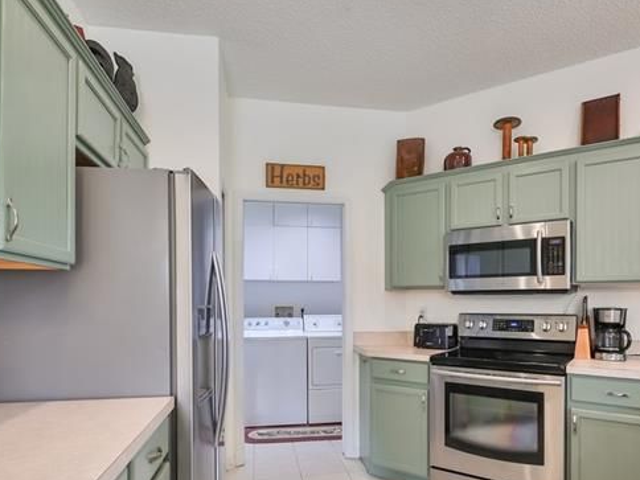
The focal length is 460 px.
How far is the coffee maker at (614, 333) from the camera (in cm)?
254.5
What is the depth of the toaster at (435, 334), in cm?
318.0
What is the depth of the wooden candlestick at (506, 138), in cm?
300.6
